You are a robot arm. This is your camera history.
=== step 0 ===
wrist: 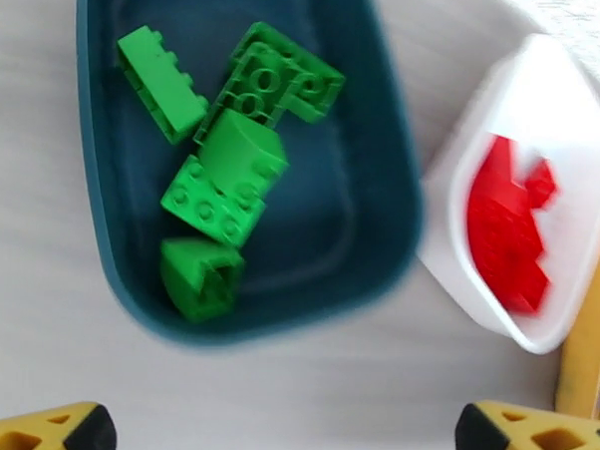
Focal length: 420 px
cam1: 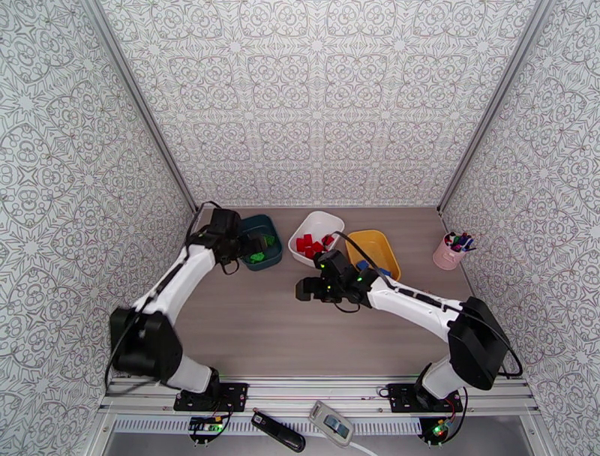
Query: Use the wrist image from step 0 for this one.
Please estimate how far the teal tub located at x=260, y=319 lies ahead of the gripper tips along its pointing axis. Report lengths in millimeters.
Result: Approx. 100 millimetres.
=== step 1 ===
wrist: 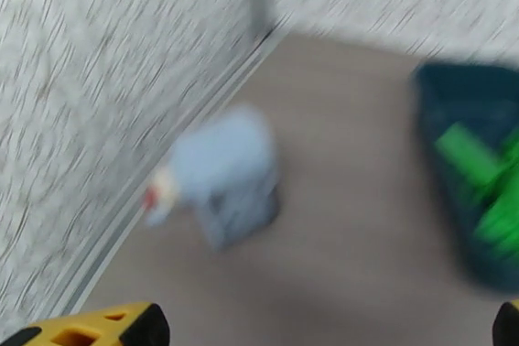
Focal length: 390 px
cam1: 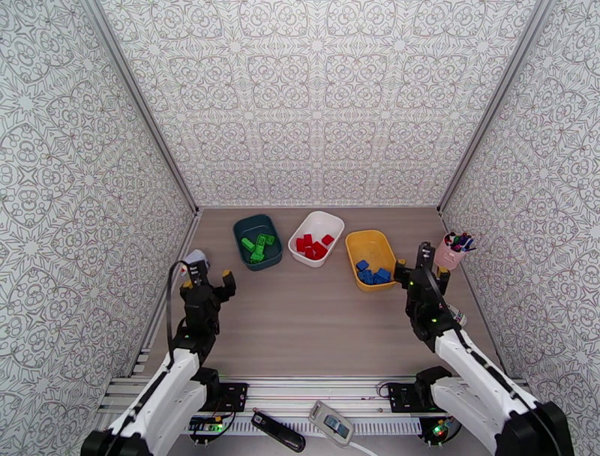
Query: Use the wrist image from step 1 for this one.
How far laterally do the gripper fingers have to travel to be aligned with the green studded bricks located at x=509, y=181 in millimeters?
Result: Right 153 millimetres.
